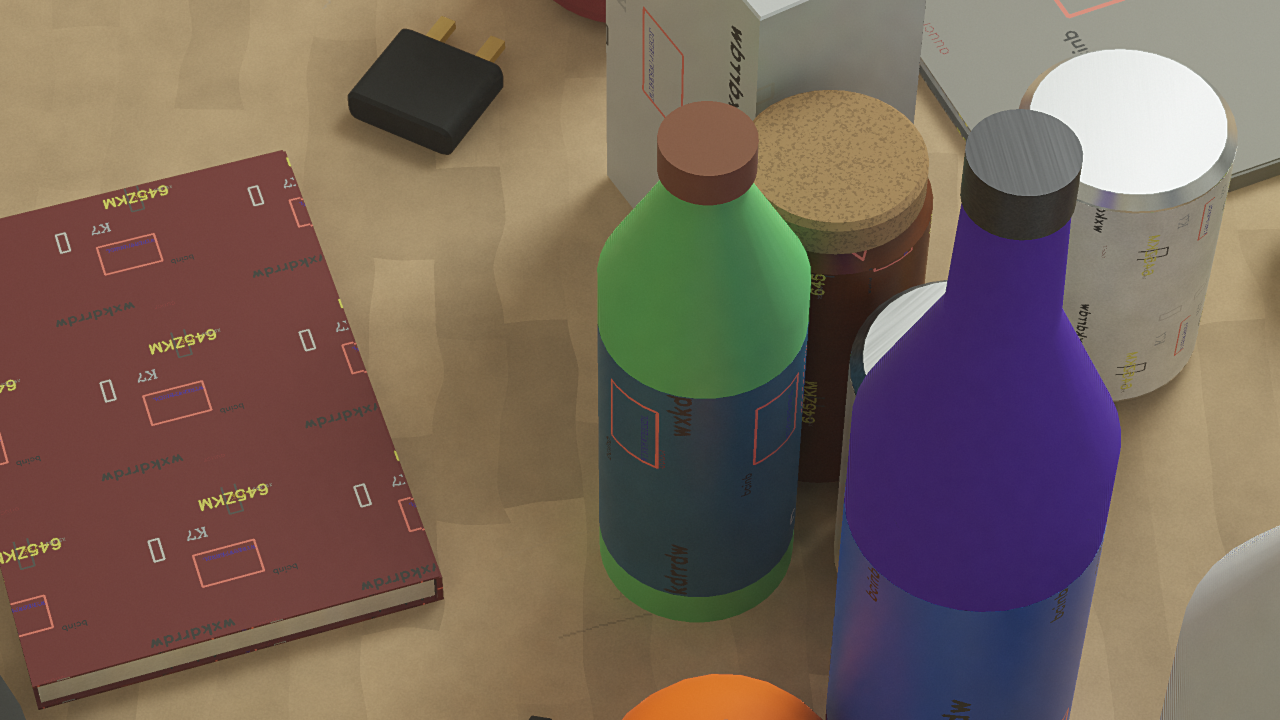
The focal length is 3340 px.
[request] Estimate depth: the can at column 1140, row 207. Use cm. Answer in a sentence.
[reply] The can at column 1140, row 207 sits 110cm from the camera.
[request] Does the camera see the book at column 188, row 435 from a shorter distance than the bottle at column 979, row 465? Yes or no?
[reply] No
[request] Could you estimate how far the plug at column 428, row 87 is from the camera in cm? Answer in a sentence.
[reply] The camera sees the plug at column 428, row 87 at a depth of 126cm.
